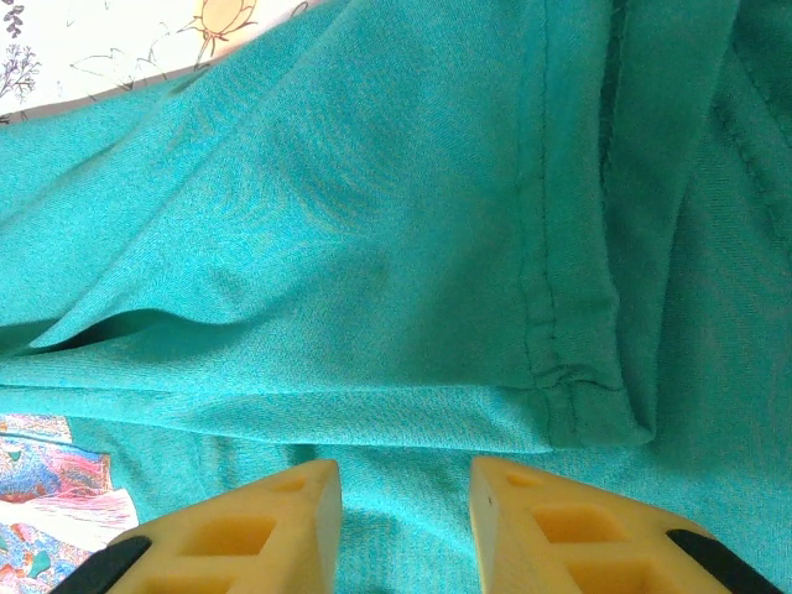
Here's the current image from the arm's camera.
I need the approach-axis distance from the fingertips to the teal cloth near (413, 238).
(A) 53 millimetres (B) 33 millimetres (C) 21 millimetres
B
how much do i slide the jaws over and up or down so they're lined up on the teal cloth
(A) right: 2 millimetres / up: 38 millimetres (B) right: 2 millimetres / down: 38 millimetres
A
